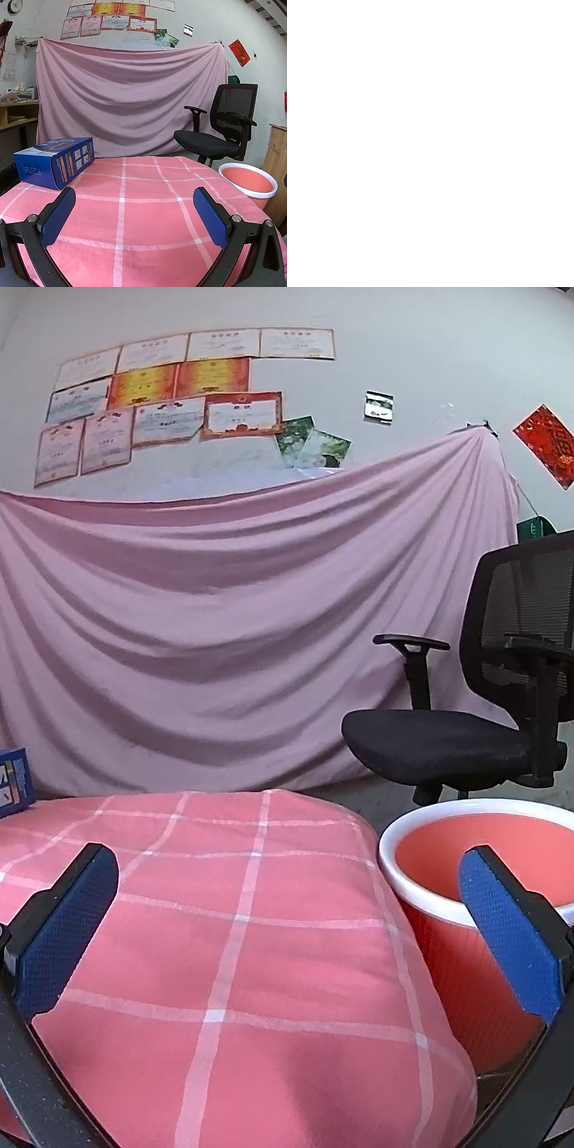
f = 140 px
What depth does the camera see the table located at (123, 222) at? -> The table located at (123, 222) sits about 180 millimeters away.
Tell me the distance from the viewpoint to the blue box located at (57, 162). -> Roughly 222 millimeters.
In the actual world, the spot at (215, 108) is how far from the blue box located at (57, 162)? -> Estimated: 1204 millimeters.
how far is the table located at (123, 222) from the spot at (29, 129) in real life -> It's about 1412 millimeters.
